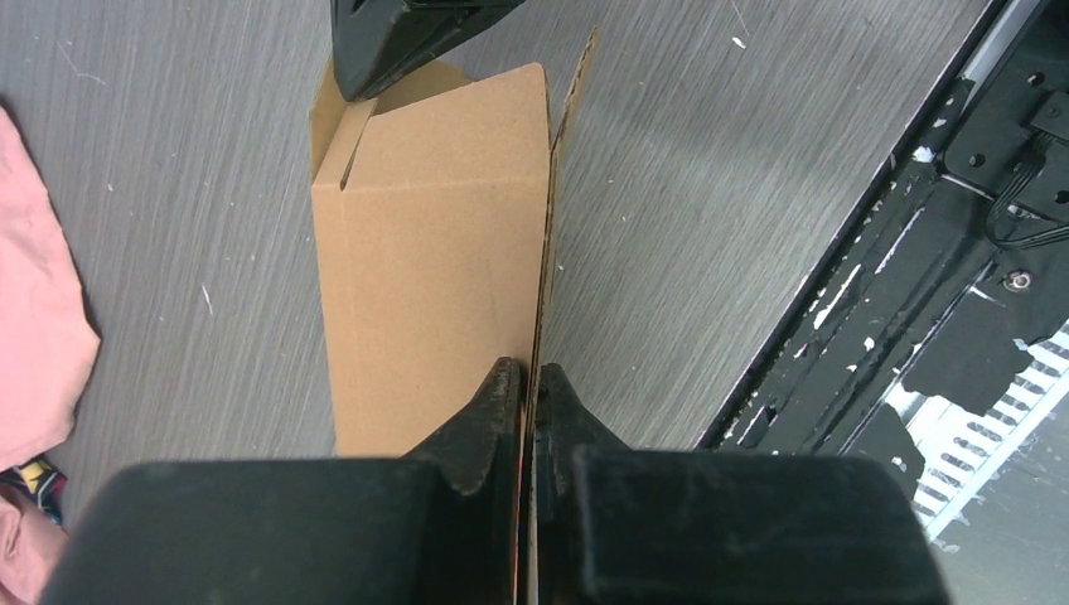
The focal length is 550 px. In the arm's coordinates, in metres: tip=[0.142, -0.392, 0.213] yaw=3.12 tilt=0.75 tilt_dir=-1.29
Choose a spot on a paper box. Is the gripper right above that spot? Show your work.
Paper box: at (430, 279)
Spot straight below the gripper: (616, 285)
Error right in the picture ≈ -0.030 m
Error up in the picture ≈ 0.024 m
Picture right, in the arm's axes = (cos(yaw), sin(yaw)) = (cos(3.12), sin(3.12)) = (-1.000, 0.022)
Picture up, in the arm's axes = (-sin(yaw), cos(yaw)) = (-0.022, -1.000)
Move = error right × picture right + error up × picture up = -0.030 × (-1.000, 0.022) + 0.024 × (-0.022, -1.000) = (0.029, -0.025) m
Goal = tip + move = (0.142, -0.392) + (0.029, -0.025) = (0.171, -0.417) m
Length of the move = √(0.029² + (-0.025)²) = 0.038 m
Lined up (within 0.02 m)? 0.038 ≥ 0.02, so no
